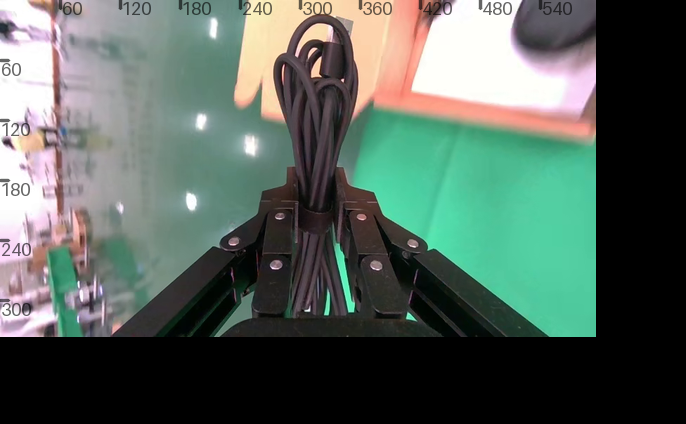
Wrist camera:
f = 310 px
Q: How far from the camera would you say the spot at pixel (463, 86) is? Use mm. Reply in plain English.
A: I'd say 295 millimeters.
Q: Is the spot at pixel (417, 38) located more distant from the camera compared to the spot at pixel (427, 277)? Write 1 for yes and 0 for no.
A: 1
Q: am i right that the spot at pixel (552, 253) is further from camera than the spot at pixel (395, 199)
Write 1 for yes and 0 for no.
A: 0
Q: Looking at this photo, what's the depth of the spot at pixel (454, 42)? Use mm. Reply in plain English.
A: Maybe 298 millimeters.
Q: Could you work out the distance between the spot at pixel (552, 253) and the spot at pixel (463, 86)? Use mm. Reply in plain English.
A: roughly 168 millimeters
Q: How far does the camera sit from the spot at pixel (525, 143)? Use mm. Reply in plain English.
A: Its depth is about 267 millimeters.
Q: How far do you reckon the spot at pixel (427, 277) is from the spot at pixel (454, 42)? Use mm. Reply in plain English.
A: Looks like 282 millimeters.
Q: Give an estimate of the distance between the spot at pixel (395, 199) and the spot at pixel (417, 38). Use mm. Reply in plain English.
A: Just about 179 millimeters.
